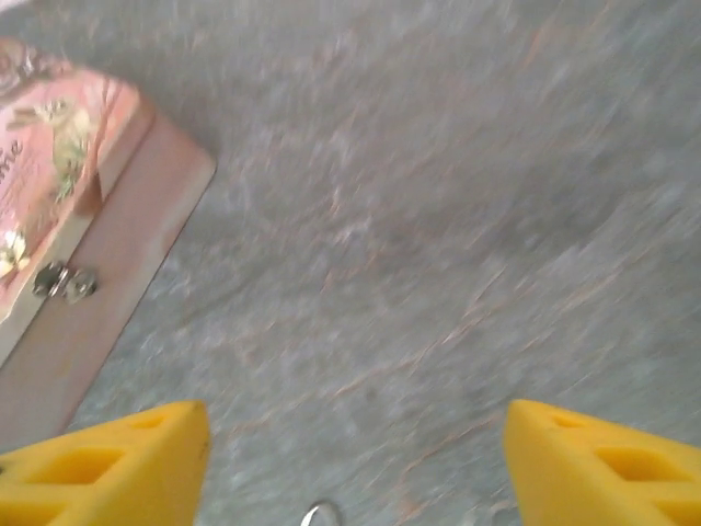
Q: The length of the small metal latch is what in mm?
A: About 36 mm
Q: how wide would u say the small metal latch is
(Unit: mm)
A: About 20 mm
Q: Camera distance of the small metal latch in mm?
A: About 251 mm
